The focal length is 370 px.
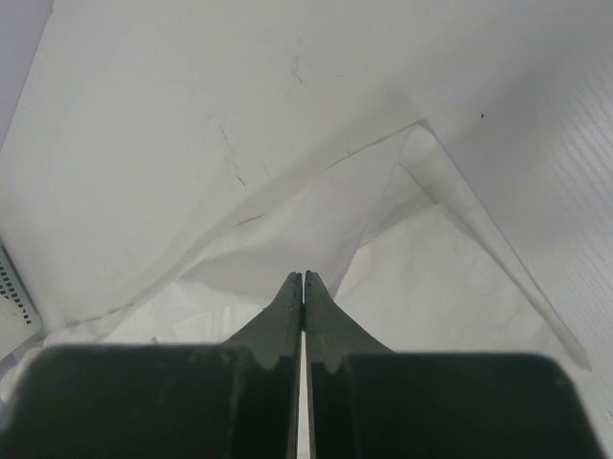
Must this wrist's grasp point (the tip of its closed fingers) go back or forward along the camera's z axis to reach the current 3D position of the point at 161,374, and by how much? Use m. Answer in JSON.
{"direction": "back", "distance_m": 0.117}

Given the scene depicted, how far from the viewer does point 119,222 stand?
0.441 m

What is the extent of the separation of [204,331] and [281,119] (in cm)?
25.1

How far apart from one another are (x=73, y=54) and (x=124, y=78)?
0.088 meters

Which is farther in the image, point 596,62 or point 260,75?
point 260,75

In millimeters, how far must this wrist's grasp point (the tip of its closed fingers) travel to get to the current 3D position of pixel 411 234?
129

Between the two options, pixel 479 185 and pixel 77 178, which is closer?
pixel 479 185

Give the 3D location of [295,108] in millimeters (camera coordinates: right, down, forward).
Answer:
(-9, -94, 278)

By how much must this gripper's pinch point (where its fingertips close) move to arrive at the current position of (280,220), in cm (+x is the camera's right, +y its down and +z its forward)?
(-2.2, -2.9, 16.5)

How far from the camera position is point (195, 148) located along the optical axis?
13.55 inches

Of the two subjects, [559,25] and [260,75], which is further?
[260,75]

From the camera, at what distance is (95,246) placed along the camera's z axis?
485mm

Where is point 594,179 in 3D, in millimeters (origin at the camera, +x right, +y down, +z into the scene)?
(152, -29, 195)

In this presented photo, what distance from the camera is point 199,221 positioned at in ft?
1.199

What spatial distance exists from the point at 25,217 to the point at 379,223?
0.586 metres

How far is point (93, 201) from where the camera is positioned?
46.1 centimetres

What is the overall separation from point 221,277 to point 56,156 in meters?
0.299

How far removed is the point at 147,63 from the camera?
0.349m

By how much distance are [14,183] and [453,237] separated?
2.091 ft

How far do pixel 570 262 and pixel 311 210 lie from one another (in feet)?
0.568

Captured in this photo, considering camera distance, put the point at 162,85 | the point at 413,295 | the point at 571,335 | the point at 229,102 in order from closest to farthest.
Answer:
the point at 571,335
the point at 413,295
the point at 229,102
the point at 162,85

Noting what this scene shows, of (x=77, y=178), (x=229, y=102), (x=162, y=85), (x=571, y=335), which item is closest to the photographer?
(x=571, y=335)

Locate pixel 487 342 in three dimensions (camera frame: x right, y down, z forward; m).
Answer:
(0.120, 0.072, 0.247)

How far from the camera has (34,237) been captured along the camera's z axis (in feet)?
1.903

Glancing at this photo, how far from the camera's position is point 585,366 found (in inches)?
8.69

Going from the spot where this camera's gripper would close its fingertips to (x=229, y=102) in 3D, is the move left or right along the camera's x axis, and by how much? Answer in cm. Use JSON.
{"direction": "left", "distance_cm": 6.4}

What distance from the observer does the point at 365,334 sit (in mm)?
84
